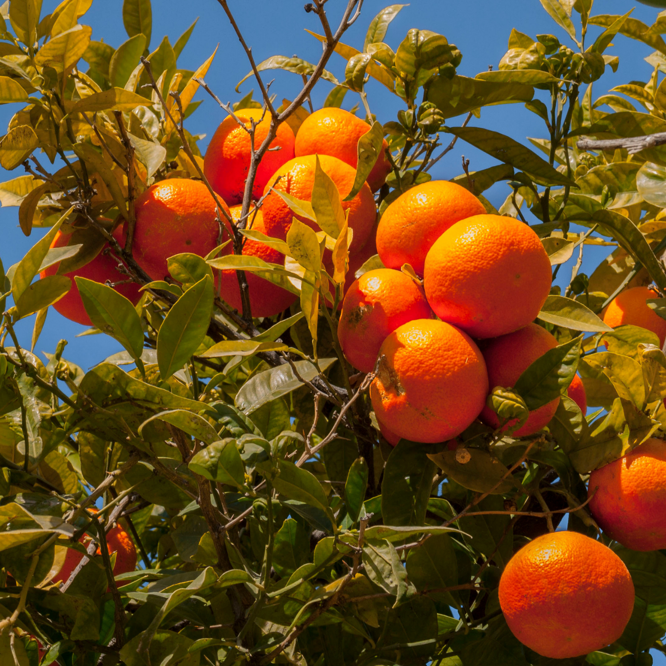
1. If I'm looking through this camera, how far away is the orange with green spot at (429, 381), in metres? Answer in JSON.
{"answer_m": 0.551}
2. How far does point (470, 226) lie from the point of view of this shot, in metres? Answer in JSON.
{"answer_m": 0.572}
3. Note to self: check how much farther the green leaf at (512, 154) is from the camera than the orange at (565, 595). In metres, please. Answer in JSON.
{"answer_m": 0.151}
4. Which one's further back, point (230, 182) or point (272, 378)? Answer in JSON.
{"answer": "point (230, 182)"}
